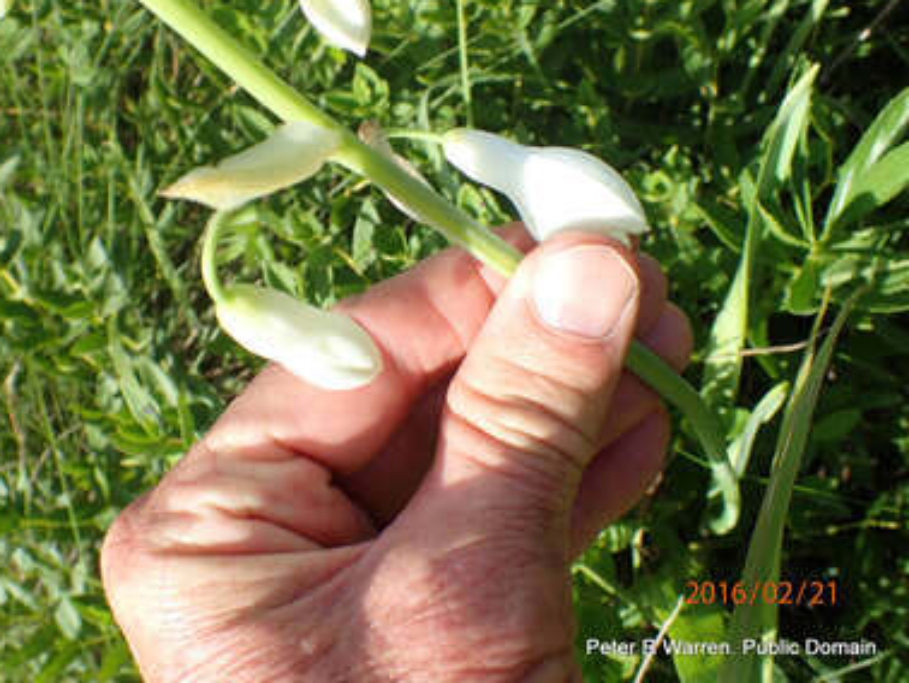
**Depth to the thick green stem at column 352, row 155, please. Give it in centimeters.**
Roughly 34.1 centimeters from the viewpoint.

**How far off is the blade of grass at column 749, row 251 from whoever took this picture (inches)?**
About 14.8 inches.

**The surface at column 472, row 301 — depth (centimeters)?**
44.4 centimeters or so.

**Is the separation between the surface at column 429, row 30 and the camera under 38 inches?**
yes

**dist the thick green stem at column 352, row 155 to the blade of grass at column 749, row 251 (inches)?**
My estimate is 4.2 inches.

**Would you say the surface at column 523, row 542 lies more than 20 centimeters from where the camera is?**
yes

